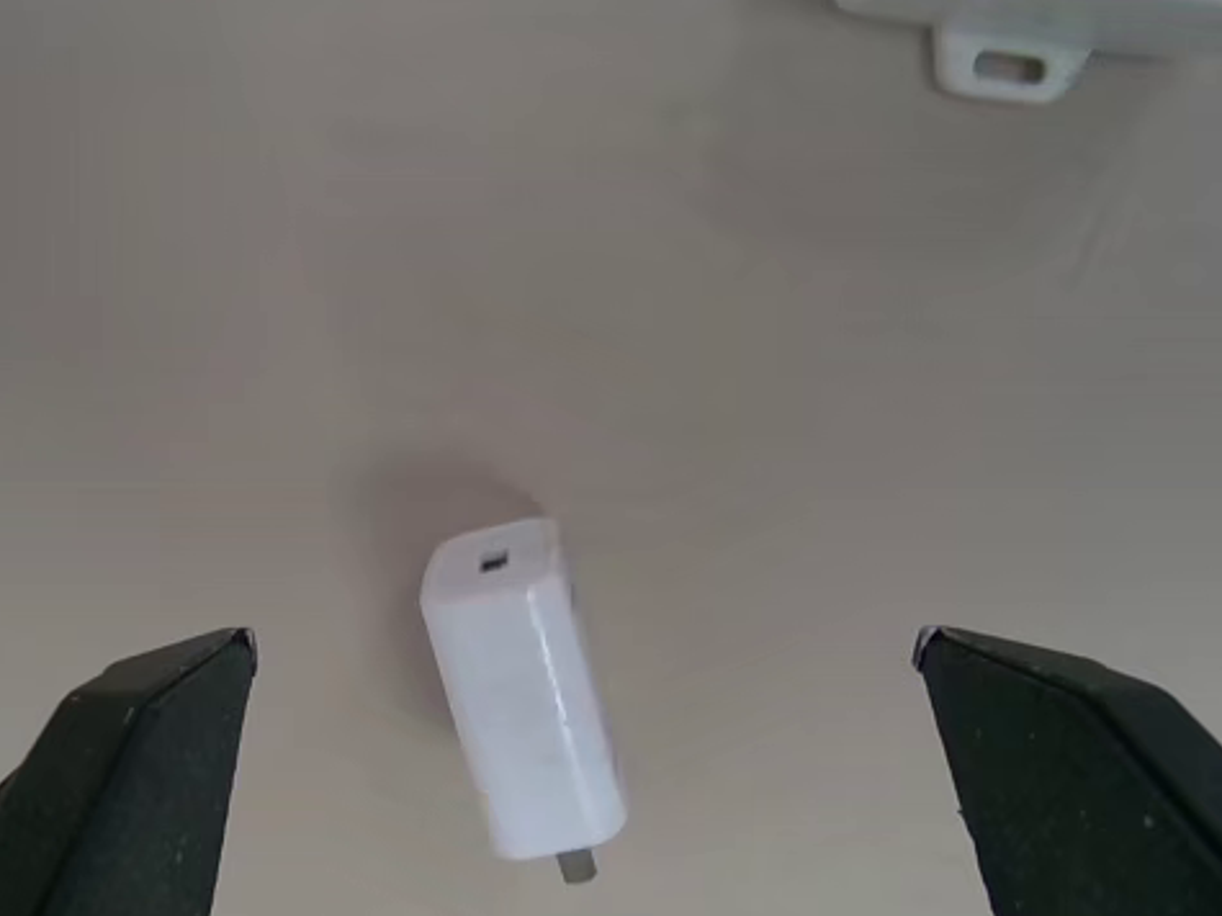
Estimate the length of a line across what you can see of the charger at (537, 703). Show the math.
Physical size ≈ 2.2 cm
Endpoints: (457, 724), (594, 689)
Apparent size = √((594 - 457)² + (724 - 689)²) = 141 px
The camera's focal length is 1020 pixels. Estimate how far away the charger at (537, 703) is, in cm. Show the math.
Distance from the camera = focal length × physical size / apparent size = 1020 × 2.2 / 141 = 15.9 cm
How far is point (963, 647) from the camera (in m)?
0.097
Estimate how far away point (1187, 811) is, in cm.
6.5
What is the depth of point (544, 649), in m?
0.151
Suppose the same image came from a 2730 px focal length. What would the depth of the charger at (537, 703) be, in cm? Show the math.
Distance from the camera = focal length × physical size / apparent size = 2730 × 2.2 / 141 = 42.6 cm
